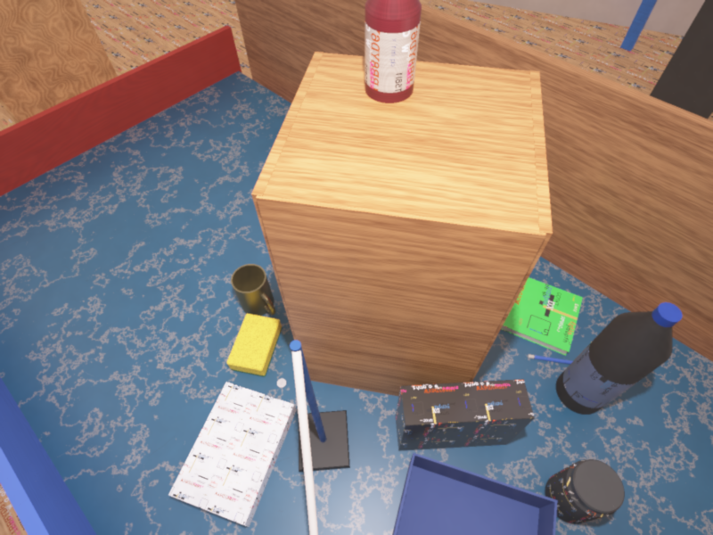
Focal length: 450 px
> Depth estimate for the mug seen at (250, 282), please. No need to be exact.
Approx. 38 inches
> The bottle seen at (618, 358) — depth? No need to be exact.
Approx. 26 inches
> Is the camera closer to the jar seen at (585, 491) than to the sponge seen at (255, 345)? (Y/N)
Y
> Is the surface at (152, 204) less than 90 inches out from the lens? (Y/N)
Y
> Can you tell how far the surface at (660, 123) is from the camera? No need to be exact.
Approx. 29 inches
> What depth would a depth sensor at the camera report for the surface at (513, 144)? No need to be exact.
Approx. 20 inches
